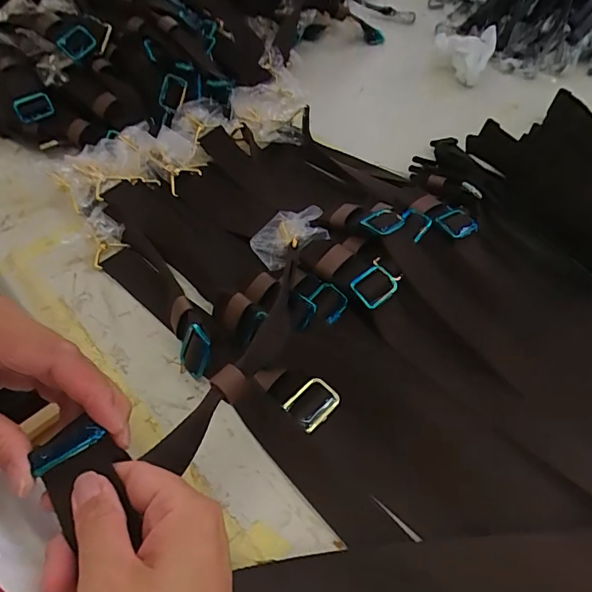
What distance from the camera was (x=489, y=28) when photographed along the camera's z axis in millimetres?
679

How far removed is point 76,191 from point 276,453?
1.207 ft

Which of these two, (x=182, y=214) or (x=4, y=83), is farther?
(x=4, y=83)

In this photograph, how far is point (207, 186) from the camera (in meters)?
0.546

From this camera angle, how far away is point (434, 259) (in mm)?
440

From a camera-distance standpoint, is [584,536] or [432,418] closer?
[584,536]

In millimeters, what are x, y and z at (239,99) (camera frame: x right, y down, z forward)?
(-77, -272, 628)

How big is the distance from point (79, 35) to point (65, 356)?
1.798ft

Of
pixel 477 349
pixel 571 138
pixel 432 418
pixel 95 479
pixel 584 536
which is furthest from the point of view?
pixel 571 138

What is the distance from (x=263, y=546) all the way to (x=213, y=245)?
27.9 cm

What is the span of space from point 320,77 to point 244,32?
5.92 inches

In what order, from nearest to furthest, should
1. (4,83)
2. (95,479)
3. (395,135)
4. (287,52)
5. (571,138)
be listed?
(95,479)
(571,138)
(4,83)
(287,52)
(395,135)

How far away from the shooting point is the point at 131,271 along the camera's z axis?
0.475 m

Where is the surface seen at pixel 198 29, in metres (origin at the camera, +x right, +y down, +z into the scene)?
(-0.145, -0.396, 0.676)

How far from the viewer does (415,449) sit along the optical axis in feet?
1.130

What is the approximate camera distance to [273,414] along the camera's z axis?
357mm

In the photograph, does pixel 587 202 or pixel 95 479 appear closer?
pixel 95 479

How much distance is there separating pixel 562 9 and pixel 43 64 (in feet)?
2.465

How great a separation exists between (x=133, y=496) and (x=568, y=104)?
682 mm

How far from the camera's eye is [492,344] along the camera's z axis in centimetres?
40.2

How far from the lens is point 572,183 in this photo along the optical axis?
19.16 inches

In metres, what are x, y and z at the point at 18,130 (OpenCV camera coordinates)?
(-0.370, -0.221, 0.608)

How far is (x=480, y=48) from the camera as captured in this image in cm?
67.6
